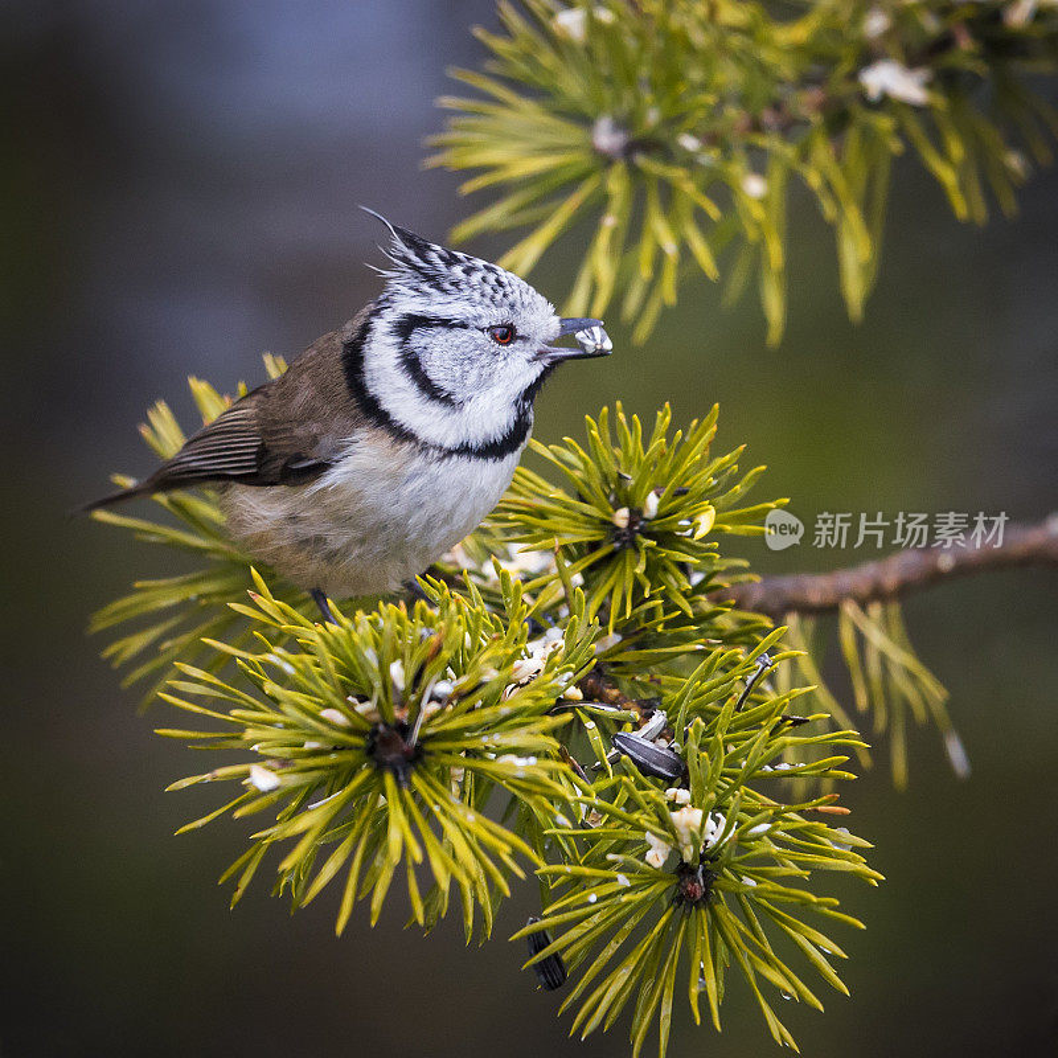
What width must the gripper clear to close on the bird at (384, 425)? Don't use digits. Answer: five centimetres
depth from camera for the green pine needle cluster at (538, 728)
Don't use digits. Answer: twenty-one centimetres
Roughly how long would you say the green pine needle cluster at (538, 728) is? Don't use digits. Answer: eleven centimetres
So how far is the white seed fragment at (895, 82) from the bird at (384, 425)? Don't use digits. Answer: twelve centimetres
